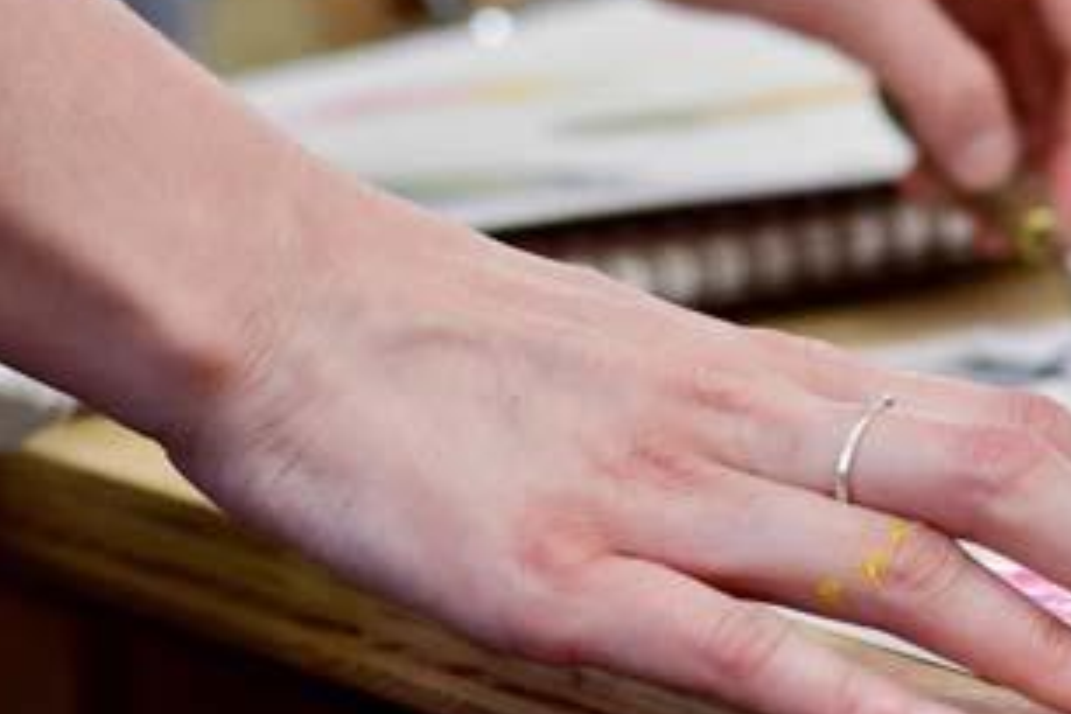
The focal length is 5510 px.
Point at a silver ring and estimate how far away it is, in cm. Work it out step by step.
Position in the image: (852, 446)
Edge pixels: (834, 498), (883, 393)
Size in the image = sqrt((883 - 834)^2 + (498 - 393)^2) = 116 px
Physical size ≈ 1.8 cm
Distance from the camera = focal length * physical size / size in the image = 5510 * 1.8 / 116 = 85.5 cm
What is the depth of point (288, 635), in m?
0.967
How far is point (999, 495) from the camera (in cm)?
85.1
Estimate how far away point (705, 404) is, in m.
0.866
